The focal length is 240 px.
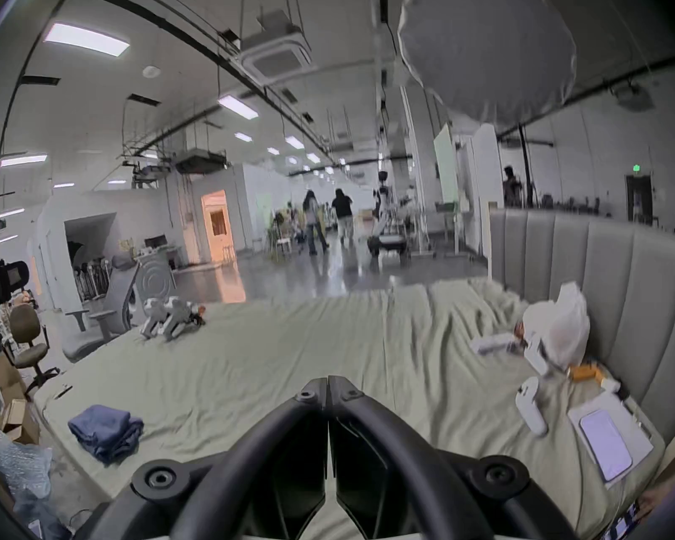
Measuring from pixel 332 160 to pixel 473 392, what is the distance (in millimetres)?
7748

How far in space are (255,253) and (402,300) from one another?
6.54 metres

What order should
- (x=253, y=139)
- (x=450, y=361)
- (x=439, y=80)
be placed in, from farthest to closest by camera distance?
1. (x=253, y=139)
2. (x=439, y=80)
3. (x=450, y=361)

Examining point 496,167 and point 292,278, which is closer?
point 496,167

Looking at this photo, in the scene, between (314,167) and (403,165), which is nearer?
(403,165)

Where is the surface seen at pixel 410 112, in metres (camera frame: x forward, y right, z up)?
(4.949, 1.817, 3.896)

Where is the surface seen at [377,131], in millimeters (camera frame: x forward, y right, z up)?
(7053, 1346, 4626)

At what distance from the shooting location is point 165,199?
632.9cm

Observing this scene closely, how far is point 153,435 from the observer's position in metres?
0.36

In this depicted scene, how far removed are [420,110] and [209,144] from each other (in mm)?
6357

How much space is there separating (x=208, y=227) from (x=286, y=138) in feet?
12.61

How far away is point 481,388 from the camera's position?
43.5 centimetres

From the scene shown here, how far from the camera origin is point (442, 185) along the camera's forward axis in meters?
4.05

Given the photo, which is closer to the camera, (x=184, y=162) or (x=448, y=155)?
(x=448, y=155)

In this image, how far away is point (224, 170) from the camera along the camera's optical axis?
670.8 centimetres

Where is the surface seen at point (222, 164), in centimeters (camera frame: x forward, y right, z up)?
(662.2, -365.0, 339.9)

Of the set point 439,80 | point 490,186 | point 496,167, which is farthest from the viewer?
point 490,186

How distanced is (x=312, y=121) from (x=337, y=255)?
207.29 inches

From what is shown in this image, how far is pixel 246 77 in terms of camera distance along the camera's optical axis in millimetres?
3214

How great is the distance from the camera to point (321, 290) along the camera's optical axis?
298.1 cm

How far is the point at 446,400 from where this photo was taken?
431mm

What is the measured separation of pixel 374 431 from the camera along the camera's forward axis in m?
0.06

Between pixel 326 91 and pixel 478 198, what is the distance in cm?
592.1
